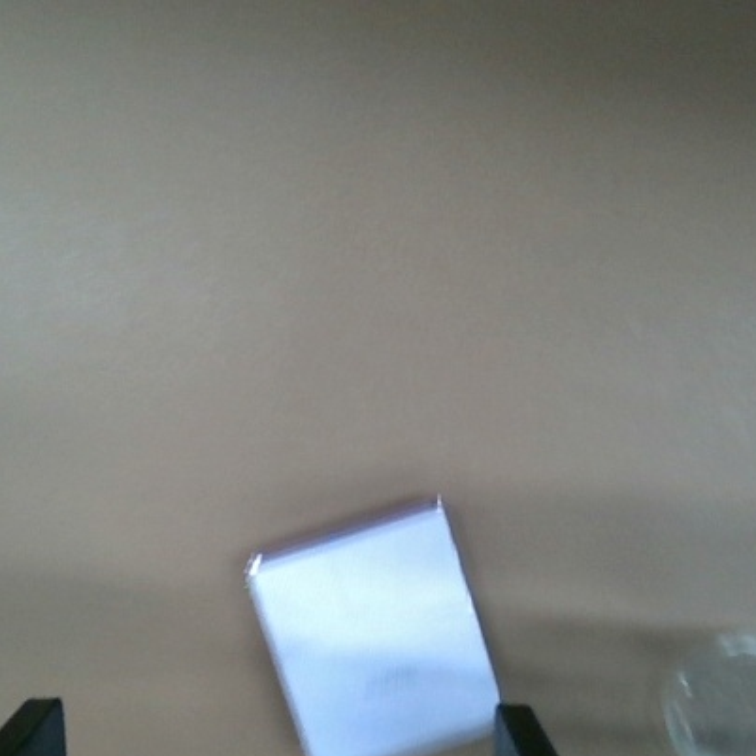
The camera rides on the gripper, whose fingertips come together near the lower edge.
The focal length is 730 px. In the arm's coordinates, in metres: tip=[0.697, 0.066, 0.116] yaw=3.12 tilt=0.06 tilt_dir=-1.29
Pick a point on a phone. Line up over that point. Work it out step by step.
Phone: at (374, 638)
Spot straight below the gripper: (308, 603)
Error right in the picture ~ 0.024 m
Error up in the picture ~ -0.013 m
Picture right, in the arm's axes = (cos(yaw), sin(yaw)) = (cos(3.12), sin(3.12)) = (-1.000, 0.022)
Picture up, in the arm's axes = (-sin(yaw), cos(yaw)) = (-0.022, -1.000)
Move = error right * picture right + error up * picture up = 0.024 * (-1.000, 0.022) + (-0.013) * (-0.022, -1.000) = (-0.024, 0.014) m
New position = tip + move = (0.697, 0.066) + (-0.024, 0.014) = (0.673, 0.080) m
Length of the move = sqrt((-0.024)**2 + 0.014**2) = 0.028 m
Already lined up (within 0.02 m)? 0.028 >= 0.02, so no
